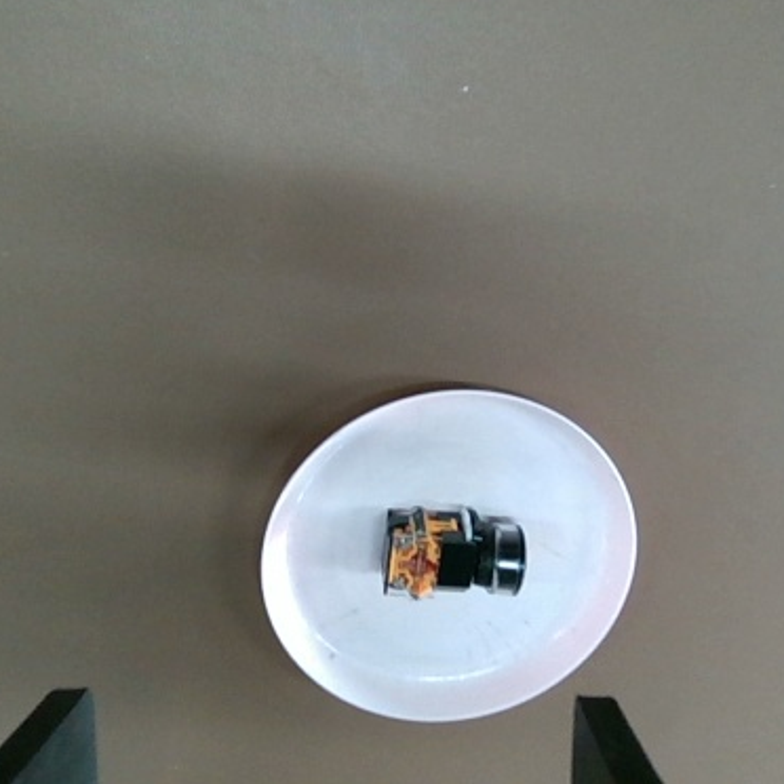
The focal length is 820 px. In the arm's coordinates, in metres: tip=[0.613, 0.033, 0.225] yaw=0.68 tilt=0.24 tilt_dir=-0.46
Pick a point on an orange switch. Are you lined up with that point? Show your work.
Orange switch: at (452, 549)
Where the gripper would land: (316, 389)
Error right in the picture ≈ 0.060 m
Error up in the picture ≈ -0.072 m
Picture right, in the arm's axes = (cos(yaw), sin(yaw)) = (cos(0.68), sin(0.68)) = (0.778, 0.629)
Picture up, in the arm's axes = (-sin(yaw), cos(yaw)) = (-0.629, 0.778)
Move = error right × picture right + error up × picture up = 0.060 × (0.778, 0.629) + (-0.072) × (-0.629, 0.778) = (0.092, -0.018) m
Target = tip + move = (0.613, 0.033) + (0.092, -0.018) = (0.705, 0.015) m
Distance to move = √(0.092² + (-0.018)²) = 0.094 m
Lined up (within 0.02 m)? 0.094 ≥ 0.02, so no
